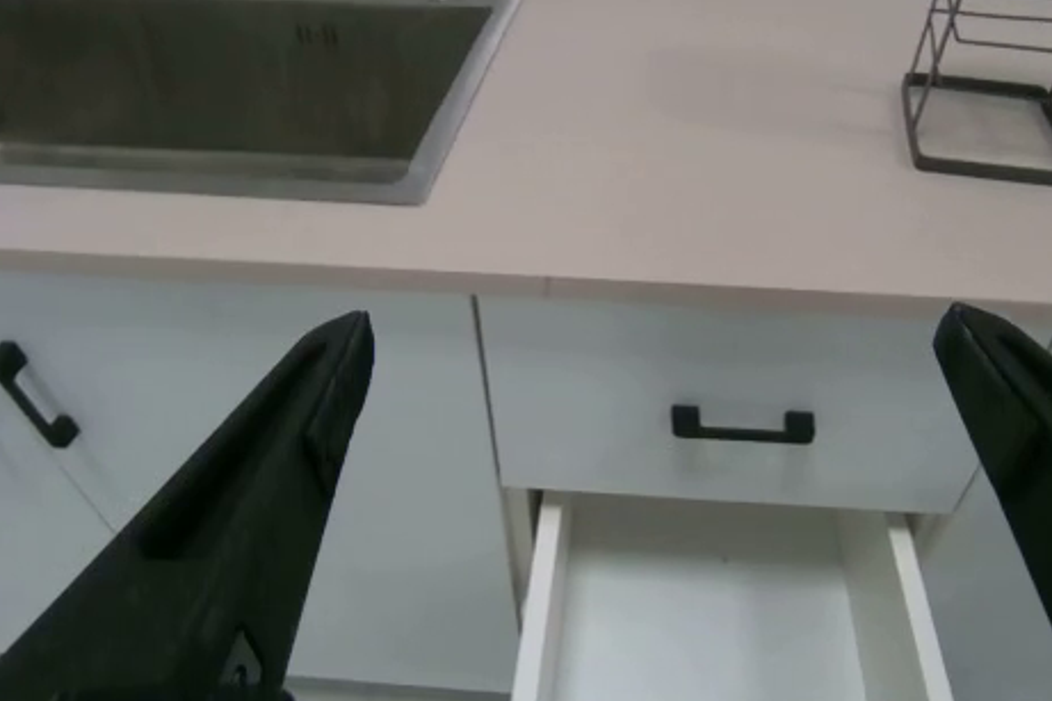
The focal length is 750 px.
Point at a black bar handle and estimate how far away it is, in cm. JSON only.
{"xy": [799, 423], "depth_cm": 54.1}
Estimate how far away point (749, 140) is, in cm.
58.0
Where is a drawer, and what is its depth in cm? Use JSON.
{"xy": [729, 624], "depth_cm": 73.2}
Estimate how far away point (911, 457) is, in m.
0.572
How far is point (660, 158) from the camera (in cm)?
55.5
